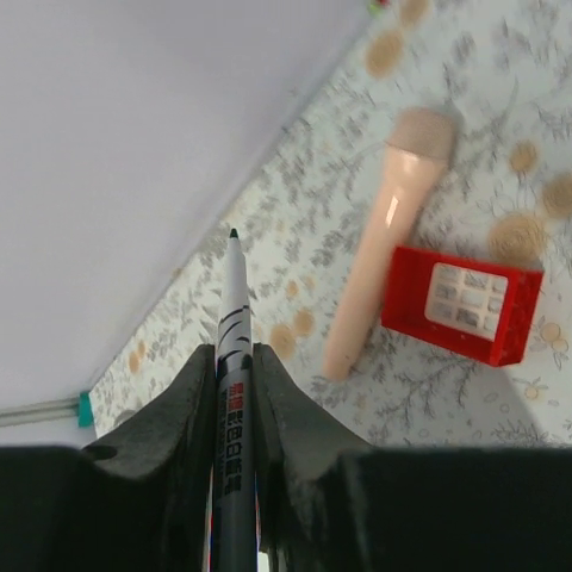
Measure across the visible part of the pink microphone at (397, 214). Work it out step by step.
True size ≈ 23.3 cm
Edges: (342, 379), (433, 107)
Size in pixels = sqrt((433 - 342)^2 + (379 - 107)^2) = 287 px
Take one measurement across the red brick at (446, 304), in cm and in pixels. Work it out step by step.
True size ≈ 10.3 cm
Edges: (383, 293), (531, 321)
Size in pixels = sqrt((531 - 383)^2 + (321 - 293)^2) = 151 px
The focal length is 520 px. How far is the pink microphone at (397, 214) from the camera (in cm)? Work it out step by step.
Depth = focal length * true size / size in pixels = 520 * 23.3 / 287 = 42.2 cm
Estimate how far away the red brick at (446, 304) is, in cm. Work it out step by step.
Depth = focal length * true size / size in pixels = 520 * 10.3 / 151 = 35.5 cm
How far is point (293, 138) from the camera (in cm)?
53.6
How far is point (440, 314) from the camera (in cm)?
39.5
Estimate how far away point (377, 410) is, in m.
0.45
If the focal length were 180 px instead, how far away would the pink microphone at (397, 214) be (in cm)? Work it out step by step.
Depth = focal length * true size / size in pixels = 180 * 23.3 / 287 = 14.6 cm
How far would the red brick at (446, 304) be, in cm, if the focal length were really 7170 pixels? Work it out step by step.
Depth = focal length * true size / size in pixels = 7170 * 10.3 / 151 = 489.1 cm
